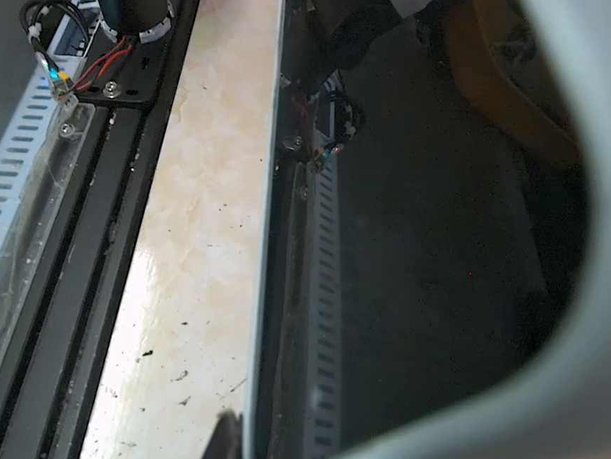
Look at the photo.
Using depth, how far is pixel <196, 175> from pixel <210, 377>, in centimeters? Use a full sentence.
Pixel <196, 175> and pixel <210, 377> sit about 14.5 cm from each other.
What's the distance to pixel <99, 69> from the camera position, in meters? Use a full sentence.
Measured from the camera, pixel <99, 69> is 0.400 m away.
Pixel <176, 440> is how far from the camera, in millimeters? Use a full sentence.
From the viewpoint of this photo, pixel <176, 440> is 293 mm away.
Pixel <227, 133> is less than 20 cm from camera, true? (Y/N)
N
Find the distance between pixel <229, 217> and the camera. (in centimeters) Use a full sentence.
In camera coordinates, pixel <229, 217> has a depth of 36.1 cm.
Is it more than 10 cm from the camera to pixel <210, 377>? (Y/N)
Y
